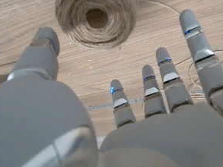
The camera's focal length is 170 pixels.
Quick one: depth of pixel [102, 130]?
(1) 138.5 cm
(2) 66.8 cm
(2) 66.8 cm
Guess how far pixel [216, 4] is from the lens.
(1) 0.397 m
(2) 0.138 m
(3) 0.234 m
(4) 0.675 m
(3) 0.234 m
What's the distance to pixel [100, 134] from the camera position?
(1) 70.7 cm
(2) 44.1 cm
(1) 70.7 cm
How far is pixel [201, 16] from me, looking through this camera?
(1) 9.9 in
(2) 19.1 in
(1) 9.9 in
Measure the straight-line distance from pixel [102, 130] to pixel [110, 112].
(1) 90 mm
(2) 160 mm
(2) 160 mm
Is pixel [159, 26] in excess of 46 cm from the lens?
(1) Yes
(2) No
(2) No
